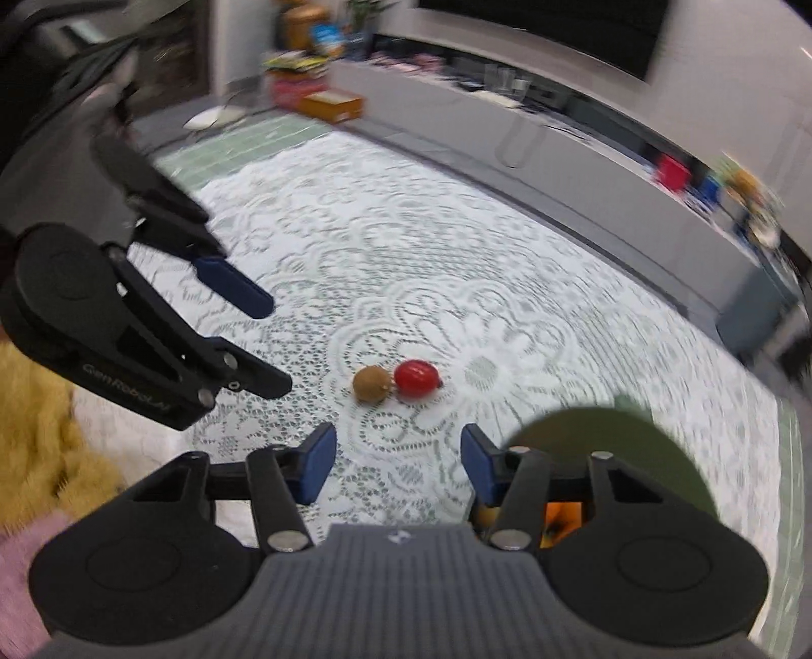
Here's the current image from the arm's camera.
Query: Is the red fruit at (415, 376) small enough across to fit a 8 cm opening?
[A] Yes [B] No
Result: A
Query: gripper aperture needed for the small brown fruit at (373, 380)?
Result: 3 cm
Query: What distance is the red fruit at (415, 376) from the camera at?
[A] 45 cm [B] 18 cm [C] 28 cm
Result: C
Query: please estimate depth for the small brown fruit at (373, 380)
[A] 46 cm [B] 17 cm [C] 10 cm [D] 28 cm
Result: D
